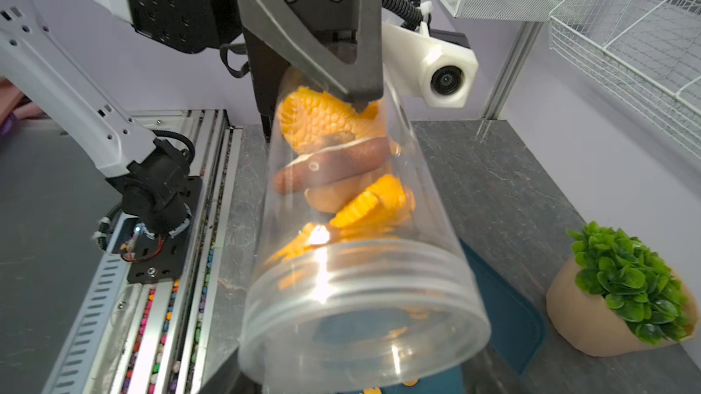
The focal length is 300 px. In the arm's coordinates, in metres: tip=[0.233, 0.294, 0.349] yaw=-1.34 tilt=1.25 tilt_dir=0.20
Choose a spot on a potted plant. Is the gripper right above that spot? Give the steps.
Potted plant: at (622, 305)
Spot straight below the gripper: below the image
Error right in the image ≈ 0.326 m
Error up in the image ≈ 0.122 m
Image right, in the arm's axes = (cos(yaw), sin(yaw)) = (cos(-1.34), sin(-1.34)) = (0.229, -0.973)
Image up, in the arm's axes = (-sin(yaw), cos(yaw)) = (0.973, 0.229)
Move = error right × image right + error up × image up = 0.326 × (0.229, -0.973) + 0.122 × (0.973, 0.229) = (0.193, -0.289) m
New position = tip + move = (0.233, 0.294) + (0.193, -0.289) = (0.426, 0.005) m
Distance to move = √(0.193² + (-0.289)²) = 0.348 m
Lined up (within 0.02 m)? 0.348 ≥ 0.02, so no
